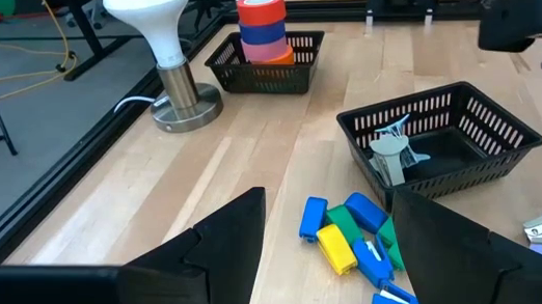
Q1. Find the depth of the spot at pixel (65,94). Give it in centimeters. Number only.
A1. 267.5

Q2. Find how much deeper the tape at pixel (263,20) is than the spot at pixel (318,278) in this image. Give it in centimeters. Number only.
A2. 15.7

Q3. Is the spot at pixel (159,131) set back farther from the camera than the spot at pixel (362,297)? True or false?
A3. true

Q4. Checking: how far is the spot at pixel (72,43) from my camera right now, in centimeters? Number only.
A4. 354.8

